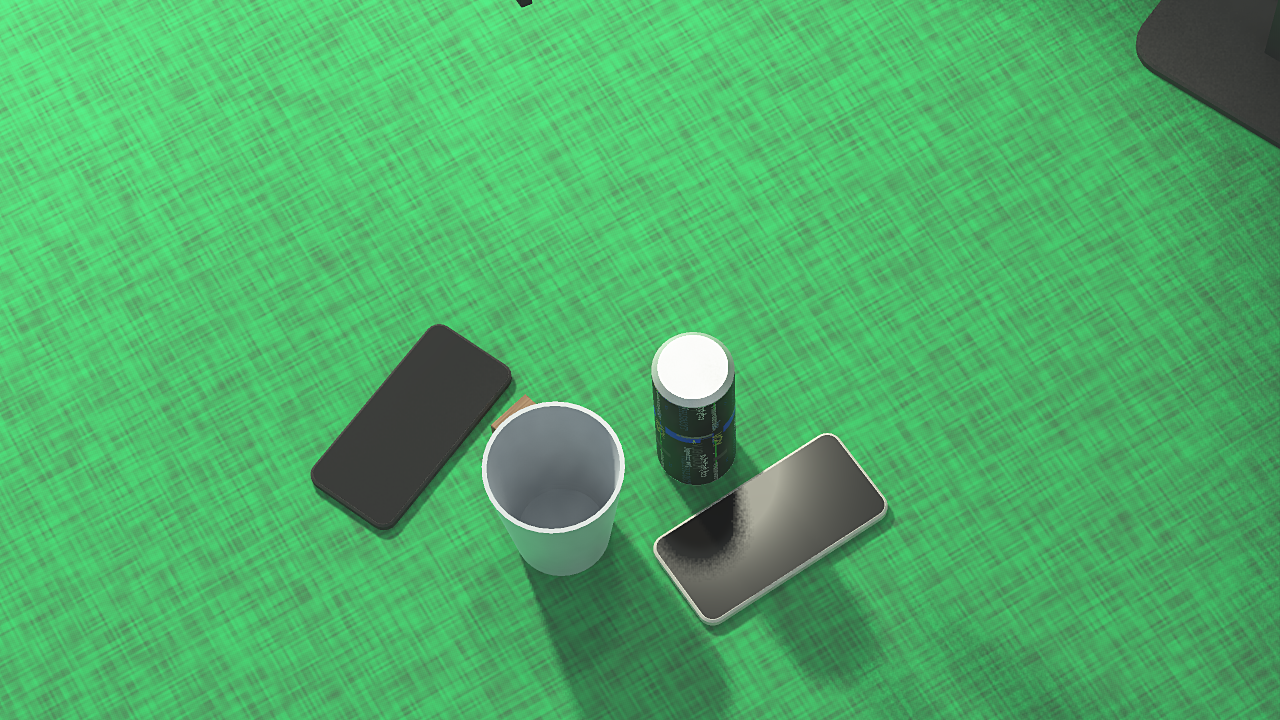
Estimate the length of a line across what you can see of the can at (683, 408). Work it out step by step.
Actual size ≈ 5.1 cm
Endpoints: (654, 409), (734, 407)
Size in the image = √((734 − 654)² + (409 − 407)²) = 80 px
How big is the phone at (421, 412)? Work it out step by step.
Actual size ≈ 14.3 cm
Endpoints: (345, 506), (476, 346)
Size in the image = √((476 − 345)² + (506 − 346)²) = 207 px
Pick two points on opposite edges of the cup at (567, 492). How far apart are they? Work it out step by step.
Actual size ≈ 11.2 cm
Endpoints: (521, 410), (602, 554)
Size in the image = √((602 − 521)² + (554 − 410)²) = 165 px
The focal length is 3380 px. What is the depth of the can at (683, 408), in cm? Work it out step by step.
Distance = focal length × actual size ÷ size in the image = 3380 × 5.1 ÷ 80 = 215.5 cm
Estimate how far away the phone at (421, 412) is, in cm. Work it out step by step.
Distance = focal length × actual size ÷ size in the image = 3380 × 14.3 ÷ 207 = 233.5 cm
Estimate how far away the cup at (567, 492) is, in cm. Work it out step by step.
Distance = focal length × actual size ÷ size in the image = 3380 × 11.2 ÷ 165 = 229.4 cm
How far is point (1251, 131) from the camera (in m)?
2.356
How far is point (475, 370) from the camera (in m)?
2.291
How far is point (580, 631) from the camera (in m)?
2.218
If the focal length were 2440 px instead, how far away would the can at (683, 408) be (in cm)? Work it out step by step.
Distance = focal length × actual size ÷ size in the image = 2440 × 5.1 ÷ 80 = 155.6 cm
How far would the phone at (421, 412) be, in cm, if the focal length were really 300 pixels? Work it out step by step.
Distance = focal length × actual size ÷ size in the image = 300 × 14.3 ÷ 207 = 20.7 cm
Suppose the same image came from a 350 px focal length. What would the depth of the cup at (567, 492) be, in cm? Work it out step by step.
Distance = focal length × actual size ÷ size in the image = 350 × 11.2 ÷ 165 = 23.8 cm
